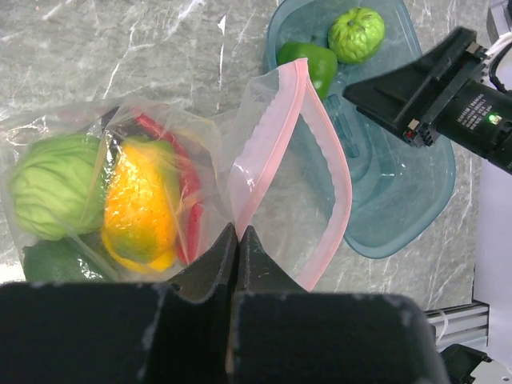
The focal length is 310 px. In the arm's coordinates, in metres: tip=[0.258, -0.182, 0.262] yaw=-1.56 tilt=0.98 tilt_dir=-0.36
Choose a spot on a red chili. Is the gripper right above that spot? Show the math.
Red chili: at (186, 171)
Spot straight below the gripper: (174, 214)
Error right in the image ≈ 0.013 m
Error up in the image ≈ 0.039 m
Image right, in the arm's axes = (cos(yaw), sin(yaw)) = (cos(-1.56), sin(-1.56)) = (0.011, -1.000)
Image up, in the arm's axes = (-sin(yaw), cos(yaw)) = (1.000, 0.011)
Move = error right * image right + error up * image up = 0.013 * (0.011, -1.000) + 0.039 * (1.000, 0.011) = (0.039, -0.013) m
Target = tip + move = (0.258, -0.182) + (0.039, -0.013) = (0.297, -0.195) m
Distance to move = sqrt(0.039^2 + (-0.013)^2) = 0.041 m
Lined up (within 0.02 m)? 0.041 >= 0.02, so no
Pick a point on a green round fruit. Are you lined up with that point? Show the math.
Green round fruit: at (358, 32)
Spot straight below the gripper: (174, 214)
Error right in the image ≈ 0.255 m
Error up in the image ≈ 0.240 m
Image right, in the arm's axes = (cos(yaw), sin(yaw)) = (cos(-1.56), sin(-1.56)) = (0.011, -1.000)
Image up, in the arm's axes = (-sin(yaw), cos(yaw)) = (1.000, 0.011)
Move = error right * image right + error up * image up = 0.255 * (0.011, -1.000) + 0.240 * (1.000, 0.011) = (0.243, -0.252) m
Target = tip + move = (0.258, -0.182) + (0.243, -0.252) = (0.501, -0.434) m
Distance to move = sqrt(0.243^2 + (-0.252)^2) = 0.350 m
Lined up (within 0.02 m)? 0.350 >= 0.02, so no
